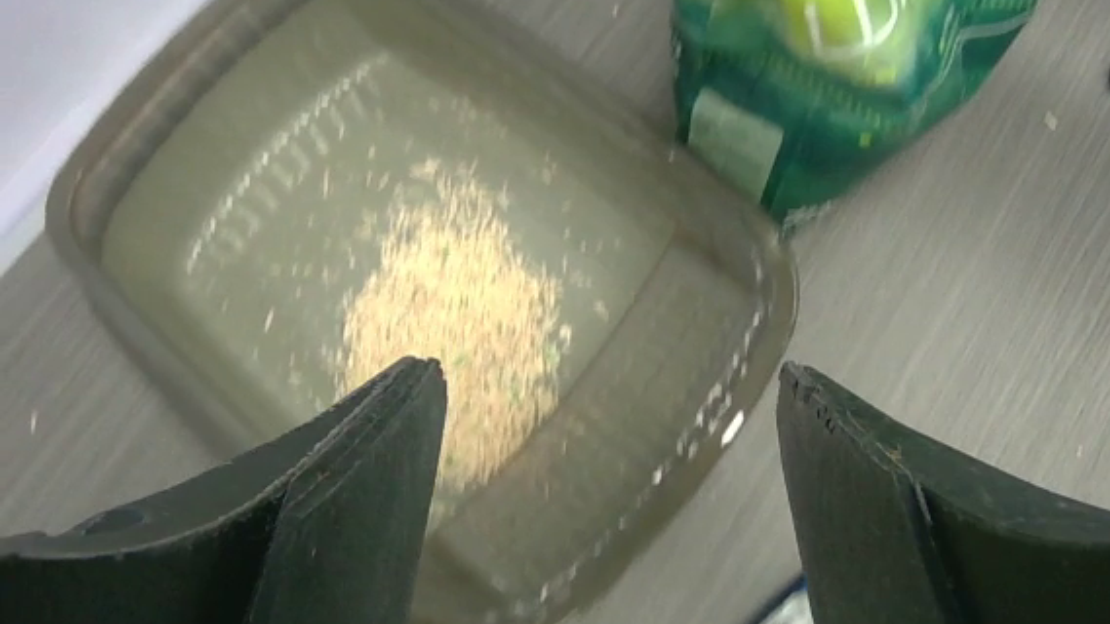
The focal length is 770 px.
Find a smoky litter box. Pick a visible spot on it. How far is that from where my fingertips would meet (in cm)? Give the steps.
Where the fingertips would meet: at (608, 377), depth ~ 14.9 cm
Smoky litter box: at (354, 176), depth ~ 48.0 cm
Ahead = object depth - fingertip depth = 48.0 - 14.9 = 33.1 cm
Right of the fingertips ~ -16.8 cm
Down from the fingertips ~ -8.5 cm
Distance = sqrt(ahead**2 + right**2 + down**2) = sqrt(33.1**2 + (-16.8)**2 + (-8.5)**2) = 38.1 cm
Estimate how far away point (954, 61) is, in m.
0.35
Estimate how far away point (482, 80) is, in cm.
46.4
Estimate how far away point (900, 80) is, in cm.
30.3
